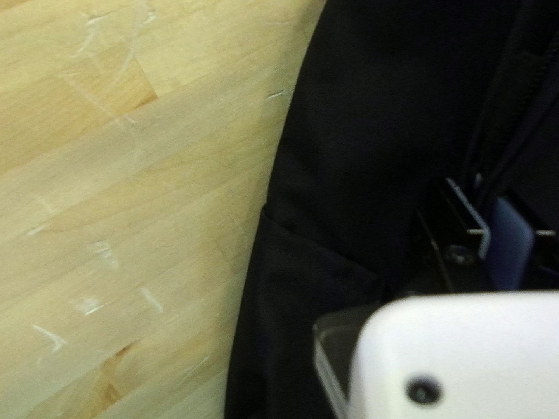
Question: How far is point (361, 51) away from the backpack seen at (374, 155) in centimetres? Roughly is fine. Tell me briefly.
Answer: I'd say 5 centimeters.

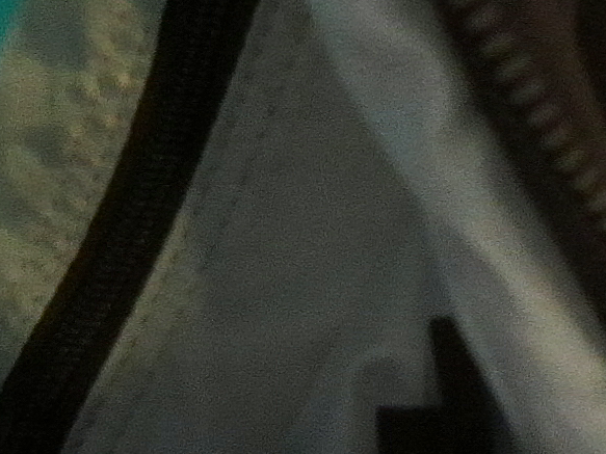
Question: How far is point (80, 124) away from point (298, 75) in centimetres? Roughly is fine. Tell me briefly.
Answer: I'd say 4 centimeters.

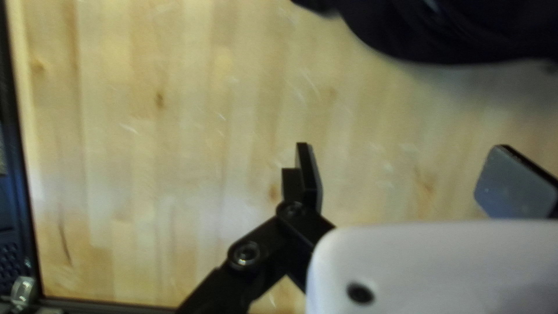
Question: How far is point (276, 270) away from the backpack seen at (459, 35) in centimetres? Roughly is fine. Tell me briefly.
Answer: I'd say 25 centimeters.

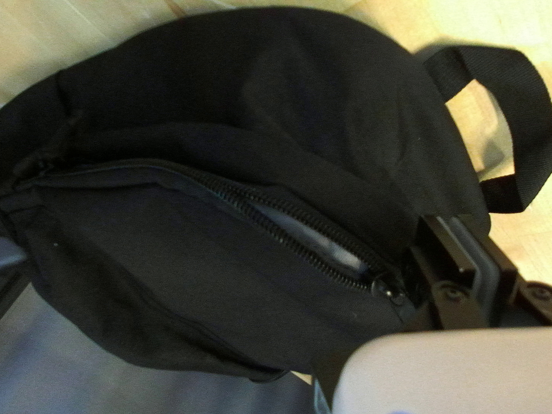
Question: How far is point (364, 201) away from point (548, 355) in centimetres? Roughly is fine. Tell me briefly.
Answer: I'd say 10 centimeters.

